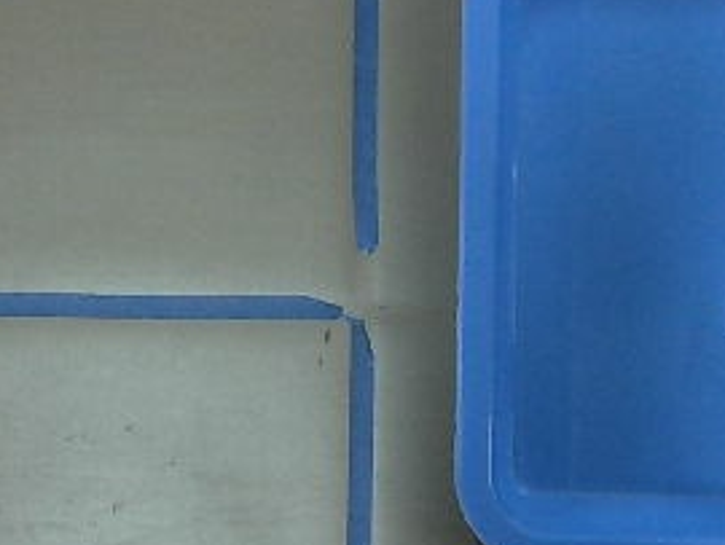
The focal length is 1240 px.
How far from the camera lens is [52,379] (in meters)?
0.518

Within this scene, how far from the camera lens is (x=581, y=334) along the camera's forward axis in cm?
51.1

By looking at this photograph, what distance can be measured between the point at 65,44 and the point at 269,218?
11.1 cm

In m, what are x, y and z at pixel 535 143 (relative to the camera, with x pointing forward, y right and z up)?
(0.507, 0.071, 0.053)

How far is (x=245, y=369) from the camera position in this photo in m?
0.515

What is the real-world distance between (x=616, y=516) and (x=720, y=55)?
0.191 m

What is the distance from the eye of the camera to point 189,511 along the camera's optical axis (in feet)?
1.701

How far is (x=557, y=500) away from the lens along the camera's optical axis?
1.676 ft

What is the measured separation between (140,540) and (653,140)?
0.267m

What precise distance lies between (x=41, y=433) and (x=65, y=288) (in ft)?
0.200

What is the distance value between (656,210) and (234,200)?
17.3 cm

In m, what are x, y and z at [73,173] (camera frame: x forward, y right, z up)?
(0.514, -0.119, 0.041)

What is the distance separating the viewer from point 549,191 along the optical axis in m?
0.508

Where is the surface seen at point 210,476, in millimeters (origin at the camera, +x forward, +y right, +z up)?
(518, -63, -84)

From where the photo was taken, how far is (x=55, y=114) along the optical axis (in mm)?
513

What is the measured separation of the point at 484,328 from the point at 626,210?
81mm

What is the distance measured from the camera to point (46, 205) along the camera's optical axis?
515 mm

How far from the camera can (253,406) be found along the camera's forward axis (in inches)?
20.31
